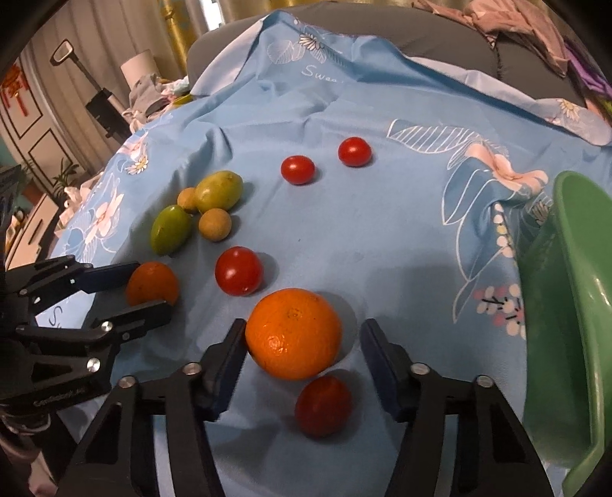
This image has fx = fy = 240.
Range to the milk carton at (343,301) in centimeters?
I don't see a milk carton.
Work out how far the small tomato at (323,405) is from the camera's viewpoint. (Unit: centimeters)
From the lens, the small tomato at (323,405) is about 9.1 cm away.
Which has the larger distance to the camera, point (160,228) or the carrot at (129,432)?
I don't see the carrot anywhere in the frame.
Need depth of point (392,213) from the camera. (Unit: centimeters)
Looking through the camera, point (392,213) is about 16.7 cm away.
